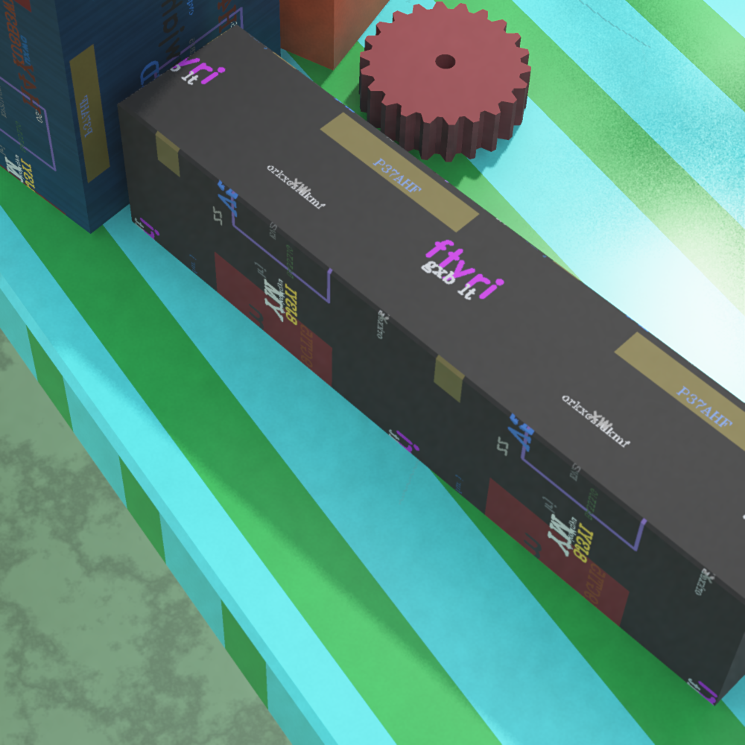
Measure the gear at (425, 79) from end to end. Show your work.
Physical size ≈ 4.7 cm
Edges: (359, 75), (528, 87)
Size in pixels = √((528 - 359)² + (87 - 75)²) = 169 px
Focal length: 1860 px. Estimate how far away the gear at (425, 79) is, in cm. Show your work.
Distance = focal length × physical size / size in pixels = 1860 × 4.7 / 169 = 51.7 cm
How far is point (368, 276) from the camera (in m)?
0.432
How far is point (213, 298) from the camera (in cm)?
48.7
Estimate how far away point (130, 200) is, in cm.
49.2
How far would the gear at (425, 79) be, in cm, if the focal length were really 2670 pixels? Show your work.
Distance = focal length × physical size / size in pixels = 2670 × 4.7 / 169 = 74.3 cm
